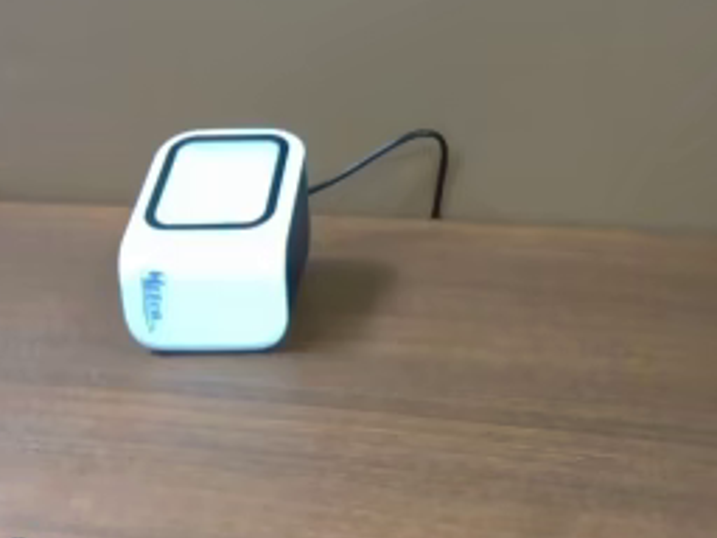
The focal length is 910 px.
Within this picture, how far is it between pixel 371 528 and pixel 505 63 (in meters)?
0.331

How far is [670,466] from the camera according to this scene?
0.385 m

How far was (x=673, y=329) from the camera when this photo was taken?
48.9 centimetres

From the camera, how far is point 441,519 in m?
0.372

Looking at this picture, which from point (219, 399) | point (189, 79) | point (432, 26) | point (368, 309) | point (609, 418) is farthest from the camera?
point (189, 79)

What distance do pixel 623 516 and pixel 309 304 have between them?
24.5 centimetres

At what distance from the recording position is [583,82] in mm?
573

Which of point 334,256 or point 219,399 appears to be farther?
point 334,256

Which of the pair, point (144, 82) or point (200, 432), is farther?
point (144, 82)

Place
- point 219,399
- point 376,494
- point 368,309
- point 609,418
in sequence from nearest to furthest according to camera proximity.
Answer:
1. point 376,494
2. point 609,418
3. point 219,399
4. point 368,309

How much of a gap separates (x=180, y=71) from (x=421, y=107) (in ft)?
0.563

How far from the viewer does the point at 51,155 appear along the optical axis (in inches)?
28.17

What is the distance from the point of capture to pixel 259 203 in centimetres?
51.0

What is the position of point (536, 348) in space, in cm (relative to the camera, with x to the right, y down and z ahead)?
(9.7, 4.3, 48.4)

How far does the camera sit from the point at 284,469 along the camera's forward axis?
41.1 cm

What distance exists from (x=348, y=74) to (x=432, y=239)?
125mm

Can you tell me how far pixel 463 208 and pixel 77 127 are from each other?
0.291 meters

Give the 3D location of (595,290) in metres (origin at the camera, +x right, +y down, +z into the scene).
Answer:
(0.144, 0.013, 0.537)

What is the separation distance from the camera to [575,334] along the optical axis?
1.614ft

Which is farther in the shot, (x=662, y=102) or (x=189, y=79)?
(x=189, y=79)

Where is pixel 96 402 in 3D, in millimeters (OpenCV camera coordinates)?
(-129, 66, 475)

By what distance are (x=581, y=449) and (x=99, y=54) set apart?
1.467 ft

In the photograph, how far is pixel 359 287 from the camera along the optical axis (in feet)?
1.844
